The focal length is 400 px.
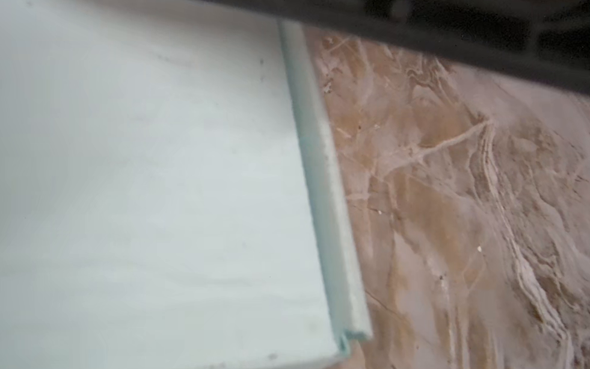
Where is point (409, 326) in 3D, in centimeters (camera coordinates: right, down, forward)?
(3.6, 4.4, 14.8)

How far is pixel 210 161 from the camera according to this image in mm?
85

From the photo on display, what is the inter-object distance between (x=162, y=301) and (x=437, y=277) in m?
0.117

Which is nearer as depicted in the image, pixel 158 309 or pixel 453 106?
pixel 158 309

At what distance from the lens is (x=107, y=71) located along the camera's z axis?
7.7cm

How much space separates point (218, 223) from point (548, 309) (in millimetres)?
166

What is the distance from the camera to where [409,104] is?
0.189m

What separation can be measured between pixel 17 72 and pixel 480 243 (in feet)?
0.574

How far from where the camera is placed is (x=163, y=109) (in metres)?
0.082

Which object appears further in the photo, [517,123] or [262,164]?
[517,123]

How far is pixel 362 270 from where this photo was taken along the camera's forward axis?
14.4cm

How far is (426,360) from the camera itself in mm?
148

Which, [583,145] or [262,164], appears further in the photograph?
[583,145]

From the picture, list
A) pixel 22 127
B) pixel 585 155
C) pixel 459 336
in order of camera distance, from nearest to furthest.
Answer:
pixel 22 127 → pixel 459 336 → pixel 585 155

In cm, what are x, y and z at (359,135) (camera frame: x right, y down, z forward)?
(2.2, -1.7, 16.5)

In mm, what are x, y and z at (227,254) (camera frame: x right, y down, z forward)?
(-15, 14, 84)

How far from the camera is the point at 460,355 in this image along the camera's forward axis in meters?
0.158

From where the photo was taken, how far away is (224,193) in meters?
0.085

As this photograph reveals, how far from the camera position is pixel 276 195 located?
9.2 centimetres

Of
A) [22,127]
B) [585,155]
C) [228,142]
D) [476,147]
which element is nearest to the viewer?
[22,127]

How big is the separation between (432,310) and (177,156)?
0.369 feet

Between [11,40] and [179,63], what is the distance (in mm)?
34
